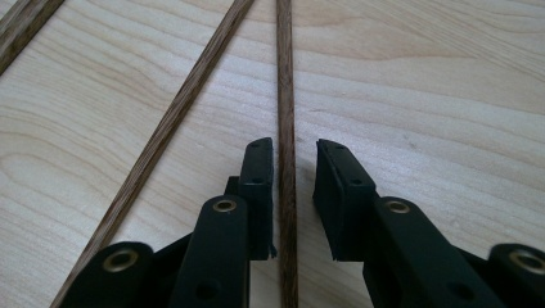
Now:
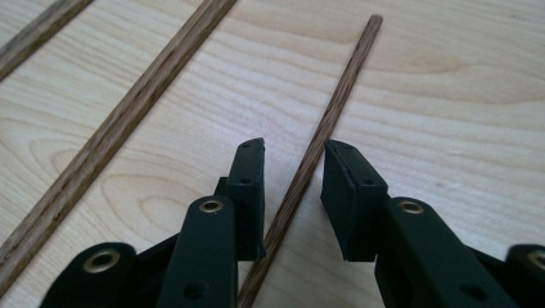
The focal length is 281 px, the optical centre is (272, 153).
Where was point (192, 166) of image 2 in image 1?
[57, 122]
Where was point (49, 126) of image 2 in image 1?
out of view
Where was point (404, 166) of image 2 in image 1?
[268, 121]
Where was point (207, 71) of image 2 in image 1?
[80, 19]
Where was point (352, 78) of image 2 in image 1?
[232, 30]
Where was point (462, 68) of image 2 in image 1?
[345, 21]
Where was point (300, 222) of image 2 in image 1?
[159, 176]
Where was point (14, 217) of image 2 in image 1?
out of view
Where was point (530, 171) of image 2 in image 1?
[384, 126]
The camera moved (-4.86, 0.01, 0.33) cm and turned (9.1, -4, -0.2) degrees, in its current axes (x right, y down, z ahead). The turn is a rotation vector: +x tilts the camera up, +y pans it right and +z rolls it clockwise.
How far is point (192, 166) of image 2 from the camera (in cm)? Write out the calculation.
In image 1: (57, 122)
Lens distortion: small
Corrected for the turn = (57, 122) rotated by (-9.1, 4, 0.2) degrees = (88, 167)
Disparity in x = 88 − 192 = -104 px
Pixels from centre = 88 − 272 = -184 px
Depth = (focal length × move right − pixels from centre × move ahead) ÷ disparity = (281 × (-4.86) − (-184) × 0.33) ÷ (-104) = (-1365.66 − (-60.72)) ÷ (-104) = -1304.94 ÷ (-104) = 12.5 cm
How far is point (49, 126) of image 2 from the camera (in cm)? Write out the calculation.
In image 1: out of view, so can't triangulate
Depth by eye ≈ 13.6 cm
